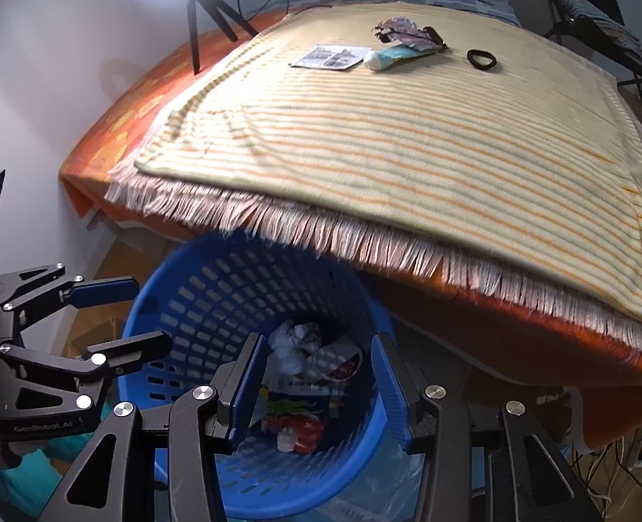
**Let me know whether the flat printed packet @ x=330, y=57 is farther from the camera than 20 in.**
no

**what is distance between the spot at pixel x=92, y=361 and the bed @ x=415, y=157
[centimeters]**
21.4 cm

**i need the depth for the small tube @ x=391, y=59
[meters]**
0.201 m

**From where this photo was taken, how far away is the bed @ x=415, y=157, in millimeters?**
160 mm

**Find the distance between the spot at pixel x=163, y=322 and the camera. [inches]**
10.0 in

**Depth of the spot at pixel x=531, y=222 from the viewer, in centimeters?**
12.6 cm

